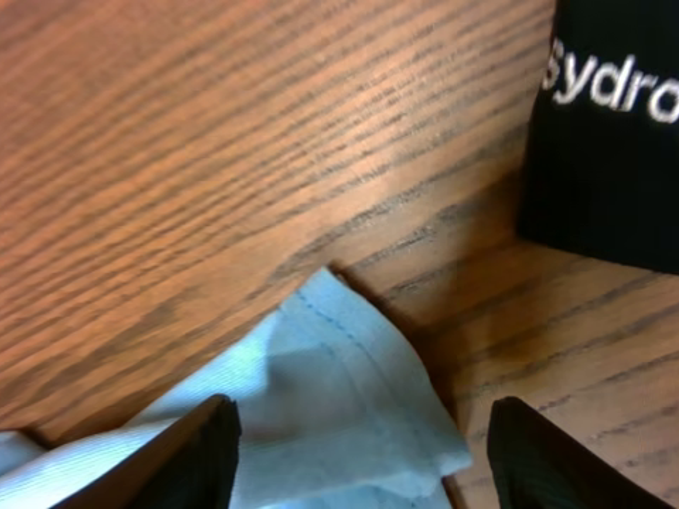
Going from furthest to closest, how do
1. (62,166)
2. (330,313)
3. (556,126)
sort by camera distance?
1. (62,166)
2. (330,313)
3. (556,126)

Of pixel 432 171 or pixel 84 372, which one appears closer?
pixel 432 171

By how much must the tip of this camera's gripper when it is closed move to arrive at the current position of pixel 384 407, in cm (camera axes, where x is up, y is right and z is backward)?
(0.0, 0.5, -0.7)

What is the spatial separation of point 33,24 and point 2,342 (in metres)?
0.094

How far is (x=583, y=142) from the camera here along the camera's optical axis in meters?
0.089

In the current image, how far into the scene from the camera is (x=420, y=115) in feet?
0.342

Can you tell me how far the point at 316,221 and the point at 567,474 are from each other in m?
0.076

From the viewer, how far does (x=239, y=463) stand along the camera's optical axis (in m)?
0.110

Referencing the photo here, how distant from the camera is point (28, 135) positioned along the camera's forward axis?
13.1 centimetres

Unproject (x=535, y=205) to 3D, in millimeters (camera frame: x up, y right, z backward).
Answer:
(10, 42, -96)

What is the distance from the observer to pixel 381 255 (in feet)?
0.369

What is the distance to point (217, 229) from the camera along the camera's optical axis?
0.401 ft

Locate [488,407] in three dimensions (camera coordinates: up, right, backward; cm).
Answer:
(-3.8, 3.7, -11.2)

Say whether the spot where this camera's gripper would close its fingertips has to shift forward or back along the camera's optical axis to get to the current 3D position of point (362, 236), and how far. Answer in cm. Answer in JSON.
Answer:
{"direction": "forward", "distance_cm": 1.8}

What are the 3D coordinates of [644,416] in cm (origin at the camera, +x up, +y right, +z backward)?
(-3.8, 7.2, -10.3)

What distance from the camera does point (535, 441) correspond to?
71mm

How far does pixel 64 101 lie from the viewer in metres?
0.126

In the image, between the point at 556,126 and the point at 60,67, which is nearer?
the point at 556,126

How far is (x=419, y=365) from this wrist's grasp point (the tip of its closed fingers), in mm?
18

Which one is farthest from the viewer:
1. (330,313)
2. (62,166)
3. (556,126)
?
(62,166)

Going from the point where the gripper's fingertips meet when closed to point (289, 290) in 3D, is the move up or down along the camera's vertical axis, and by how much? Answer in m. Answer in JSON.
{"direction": "up", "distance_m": 0.025}

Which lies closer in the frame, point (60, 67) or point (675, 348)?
point (675, 348)

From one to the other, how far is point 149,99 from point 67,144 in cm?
2.9

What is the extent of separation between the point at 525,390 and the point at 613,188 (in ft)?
0.168

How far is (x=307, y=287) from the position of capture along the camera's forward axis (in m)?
0.116

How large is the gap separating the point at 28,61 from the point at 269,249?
0.084 m

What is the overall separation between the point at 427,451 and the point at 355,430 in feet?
0.054
